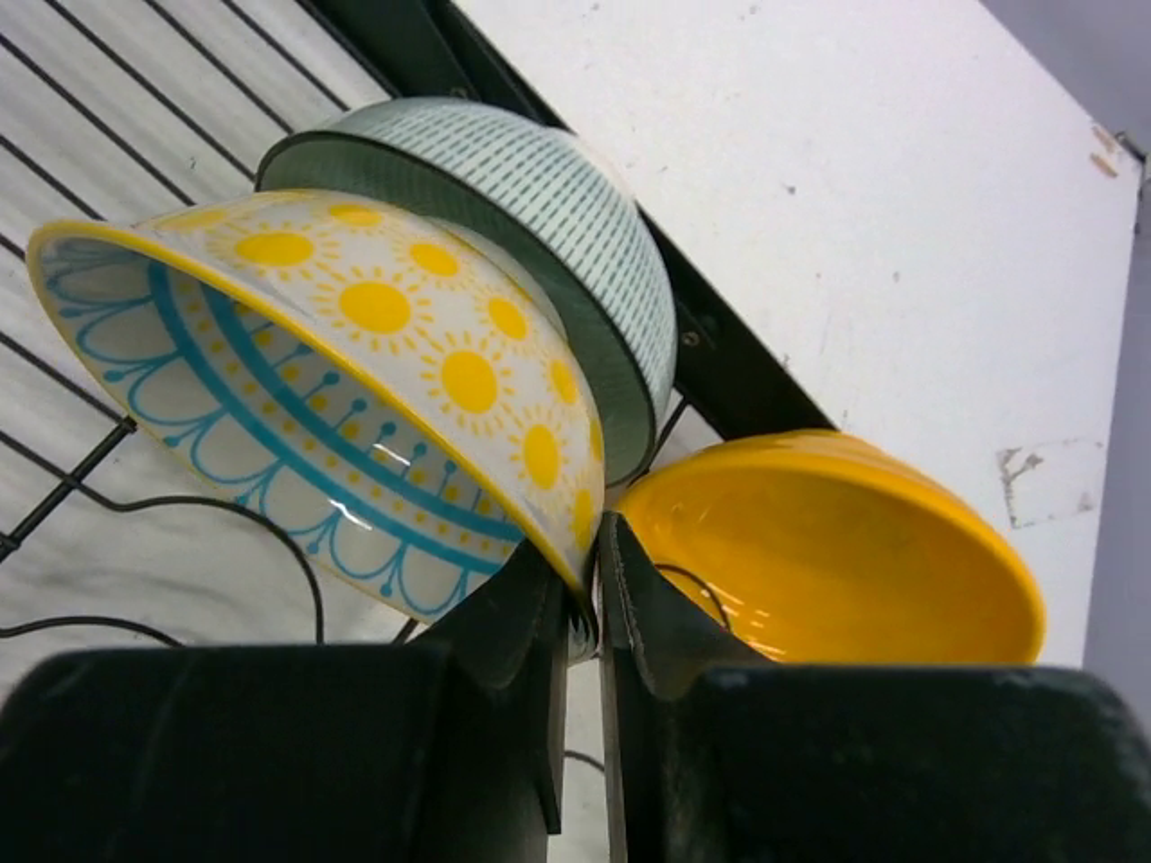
[INFO] real distance the orange-yellow bowl @ column 774, row 516 to the patterned yellow bowl @ column 326, row 351 (cm): 17.5
[INFO] grip width for the patterned yellow bowl @ column 326, row 351 (cm): 8.5
[INFO] range to the patterned yellow bowl @ column 326, row 351 (cm): 9.5
